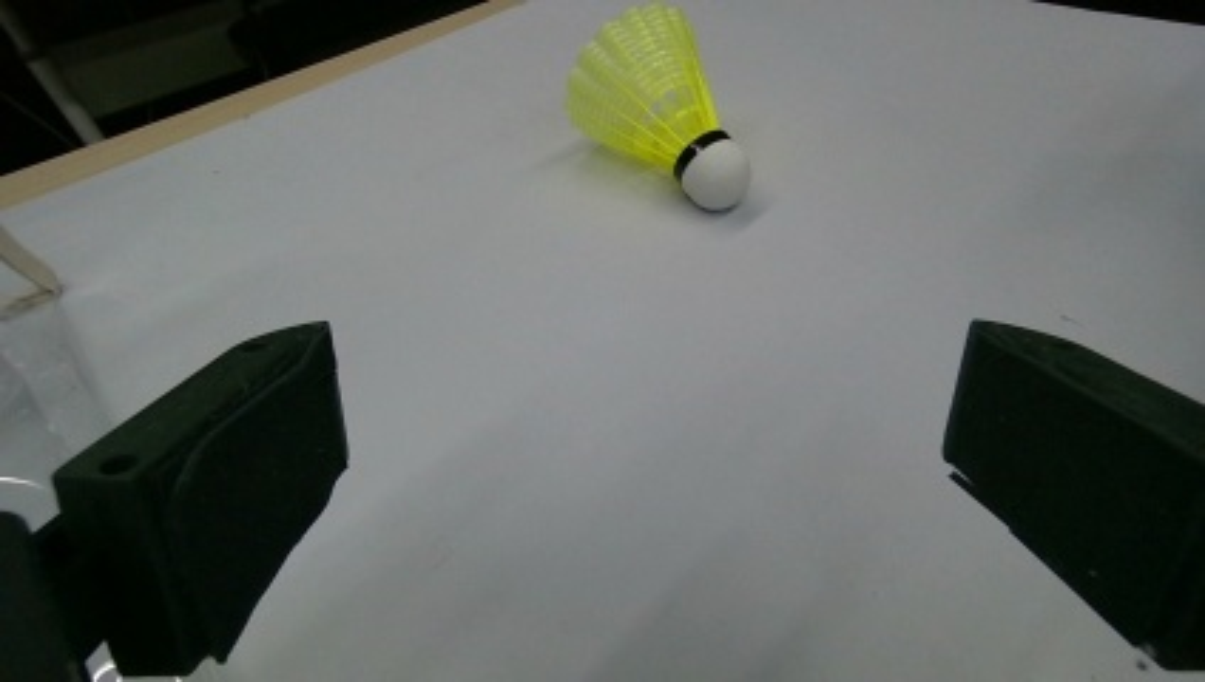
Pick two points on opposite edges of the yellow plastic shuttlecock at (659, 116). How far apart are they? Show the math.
Physical size ~ 4.8 cm
Edges: (601, 141), (708, 96)
Size in pixels = sqrt((708 - 601)**2 + (141 - 96)**2) = 116 px
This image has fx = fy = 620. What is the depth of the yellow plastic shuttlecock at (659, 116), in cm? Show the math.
Distance from the camera = focal length * physical size / size in pixels = 620 * 4.8 / 116 = 25.7 cm
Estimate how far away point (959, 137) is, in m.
0.274
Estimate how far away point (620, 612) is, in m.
0.136
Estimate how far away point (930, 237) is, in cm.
22.5
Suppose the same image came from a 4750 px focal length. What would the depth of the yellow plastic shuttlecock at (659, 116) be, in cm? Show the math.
Distance from the camera = focal length * physical size / size in pixels = 4750 * 4.8 / 116 = 196.6 cm
